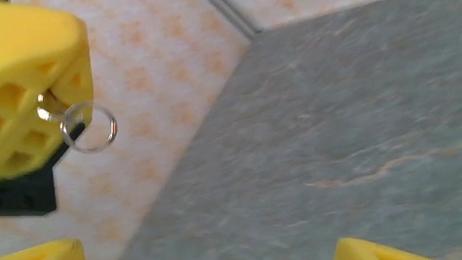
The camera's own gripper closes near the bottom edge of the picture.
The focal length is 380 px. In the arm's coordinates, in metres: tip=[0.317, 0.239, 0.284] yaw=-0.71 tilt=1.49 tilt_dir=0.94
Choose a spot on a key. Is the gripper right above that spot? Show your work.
Key: at (48, 109)
Going straight down, the gripper lands: below the image
Offset right in the image ≈ -0.030 m
Offset up in the image ≈ 0.049 m
Image right, in the arm's axes = (cos(yaw), sin(yaw)) = (cos(-0.71), sin(-0.71)) = (0.758, -0.652)
Image up, in the arm's axes = (-sin(yaw), cos(yaw)) = (0.652, 0.758)
Move = offset right · image right + offset up · image up = -0.030 · (0.758, -0.652) + 0.049 · (0.652, 0.758) = (0.009, 0.057) m
Target = tip + move = (0.317, 0.239) + (0.009, 0.057) = (0.326, 0.296) m
Distance to move = √(0.009² + 0.057²) = 0.058 m
Lined up (within 0.02 m)? 0.058 ≥ 0.02, so no
